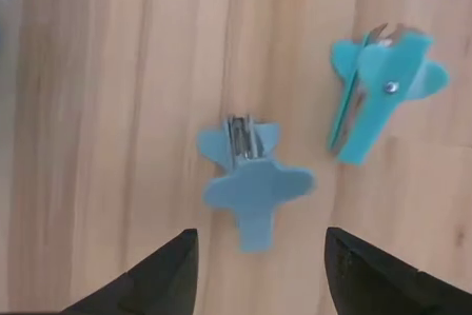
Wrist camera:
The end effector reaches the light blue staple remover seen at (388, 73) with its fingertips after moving 4 centimeters right, 5 centimeters up and 3 centimeters forward.
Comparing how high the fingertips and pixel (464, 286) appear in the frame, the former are higher.
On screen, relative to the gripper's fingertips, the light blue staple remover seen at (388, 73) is higher.
